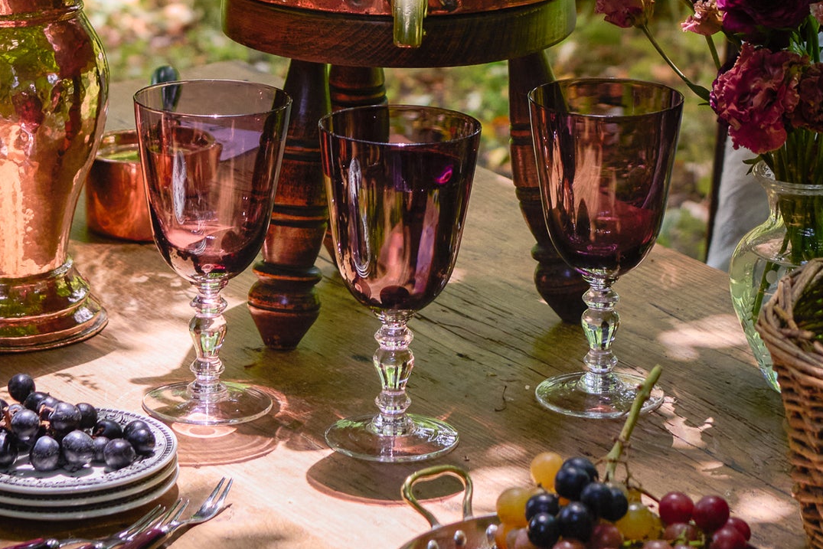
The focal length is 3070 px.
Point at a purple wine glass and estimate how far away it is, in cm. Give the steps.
Position in the image: (397, 246)
Edges: (389, 457), (401, 112)
Apparent size = √((401 - 389)² + (457 - 112)²) = 345 px
Actual size ≈ 20.1 cm
Depth = focal length × actual size / apparent size = 3070 × 20.1 / 345 = 178.9 cm
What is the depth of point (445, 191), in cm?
177.8
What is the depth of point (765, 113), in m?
1.81
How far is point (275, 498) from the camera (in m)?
1.78
